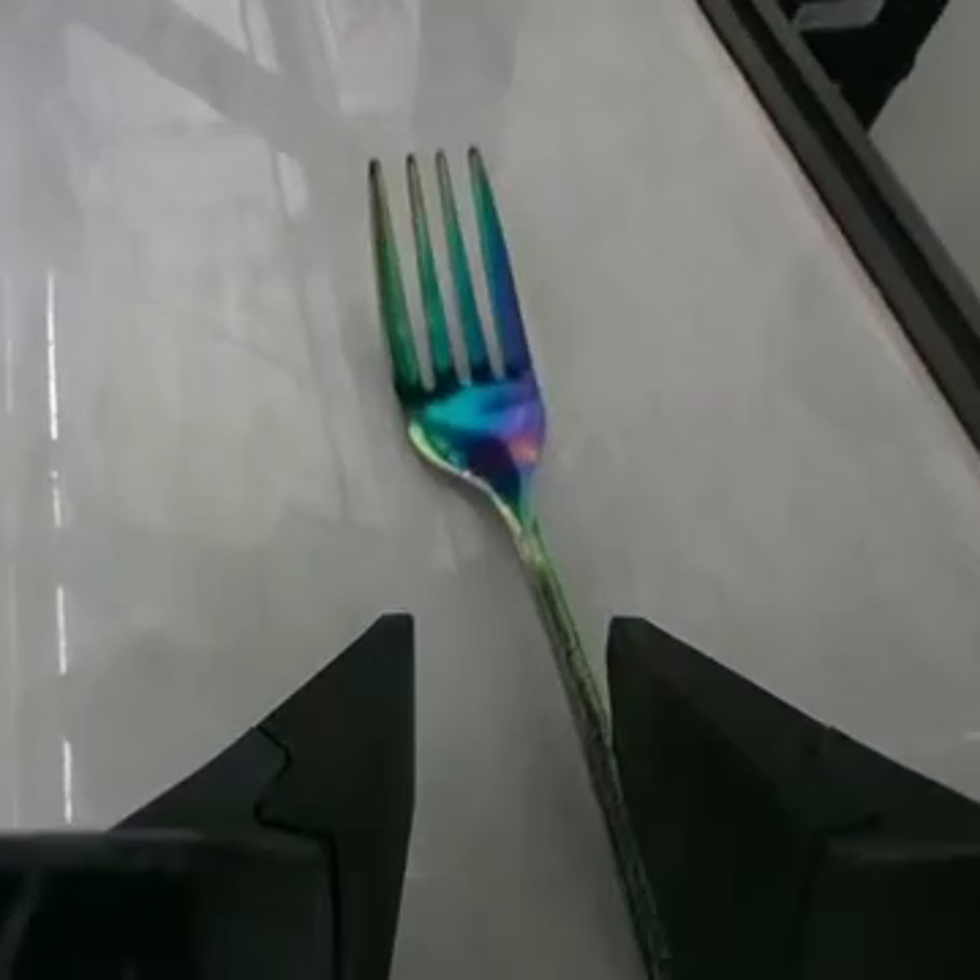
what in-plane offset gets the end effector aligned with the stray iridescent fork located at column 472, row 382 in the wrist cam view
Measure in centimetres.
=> 0.5 to the left, 2.6 up
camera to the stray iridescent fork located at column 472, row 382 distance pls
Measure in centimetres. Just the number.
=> 13.2
